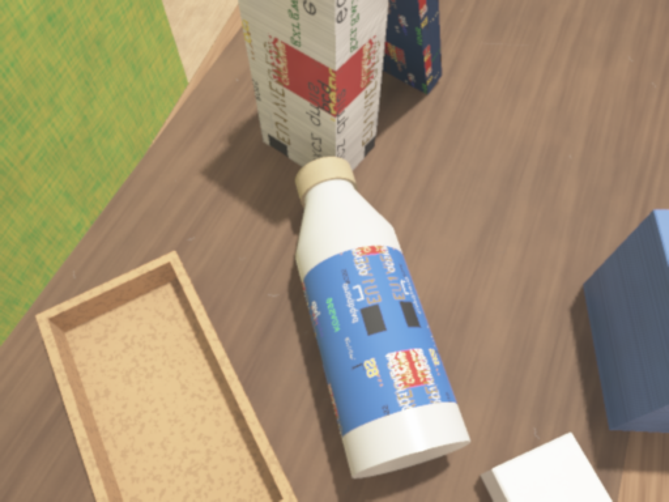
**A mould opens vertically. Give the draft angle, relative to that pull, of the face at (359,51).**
~0°

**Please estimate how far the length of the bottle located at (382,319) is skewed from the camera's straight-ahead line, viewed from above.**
~14°

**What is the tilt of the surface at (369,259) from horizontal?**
~11°

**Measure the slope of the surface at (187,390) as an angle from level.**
~0°

